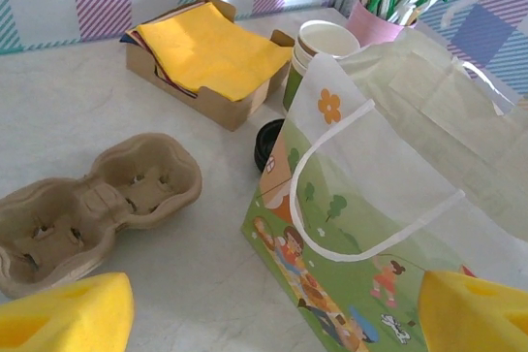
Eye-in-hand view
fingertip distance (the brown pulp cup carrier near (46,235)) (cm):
37
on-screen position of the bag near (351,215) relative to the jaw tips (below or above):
above
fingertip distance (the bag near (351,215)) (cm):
20
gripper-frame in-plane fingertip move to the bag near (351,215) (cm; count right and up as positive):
6, -10
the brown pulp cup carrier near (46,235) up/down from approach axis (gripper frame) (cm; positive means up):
-17
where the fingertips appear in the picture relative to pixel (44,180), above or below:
below
